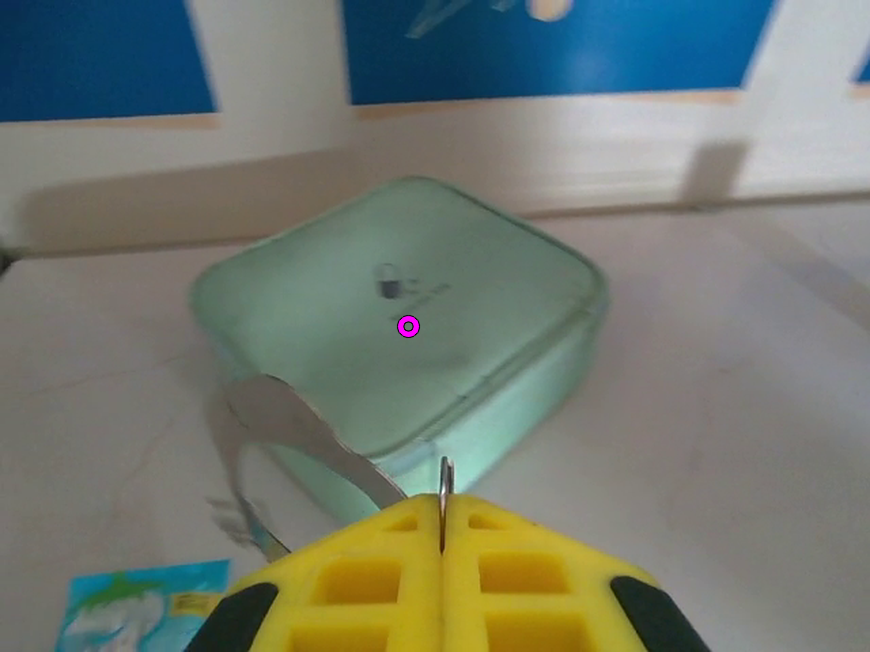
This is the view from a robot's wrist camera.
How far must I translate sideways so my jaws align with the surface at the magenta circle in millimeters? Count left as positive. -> +22
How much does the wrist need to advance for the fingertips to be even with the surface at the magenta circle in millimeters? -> 256
